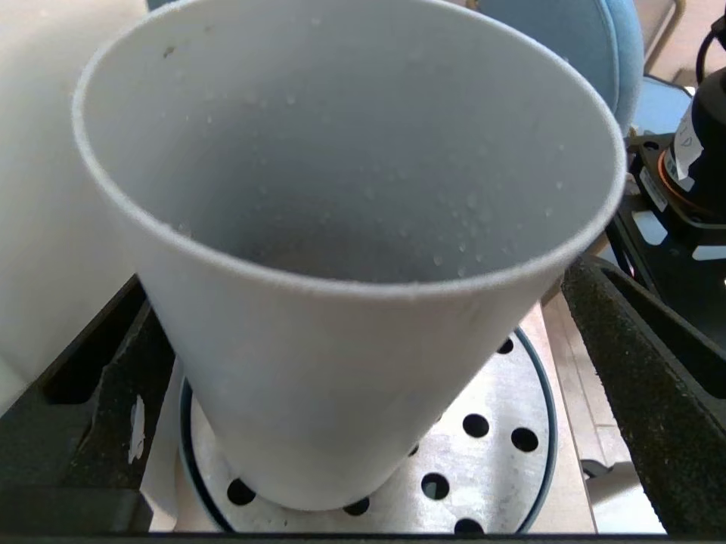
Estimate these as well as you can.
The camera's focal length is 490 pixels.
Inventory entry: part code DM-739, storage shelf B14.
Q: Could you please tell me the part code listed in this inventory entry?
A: DM-739
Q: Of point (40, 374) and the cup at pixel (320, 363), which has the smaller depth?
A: The cup at pixel (320, 363)
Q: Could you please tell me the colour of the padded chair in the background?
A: Light blue
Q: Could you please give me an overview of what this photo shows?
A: A pale cup with small droplets inside it is seen from above, between the dark jaws of a gripper. Below it is a round metal plate, and the background includes a blue padded chair and some black equipment on the right.
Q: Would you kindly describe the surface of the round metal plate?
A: It is a silvery, slightly scuffed surface dotted with round dark holes.
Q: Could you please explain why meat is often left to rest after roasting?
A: Resting helps the meat hold on to more of its juices when it is carved.
